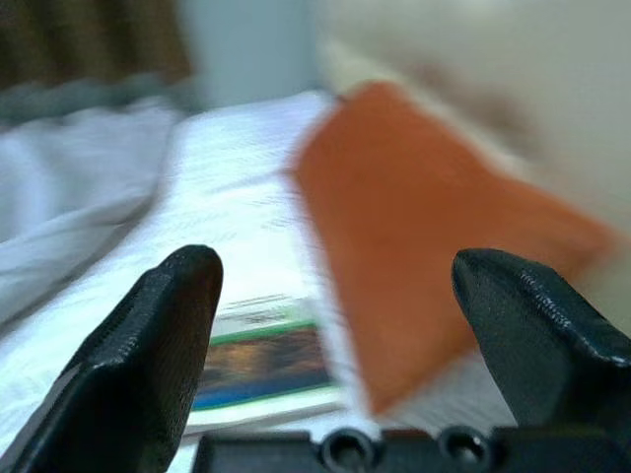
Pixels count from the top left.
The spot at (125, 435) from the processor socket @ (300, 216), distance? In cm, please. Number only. processor socket not visible
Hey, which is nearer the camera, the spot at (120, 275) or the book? book
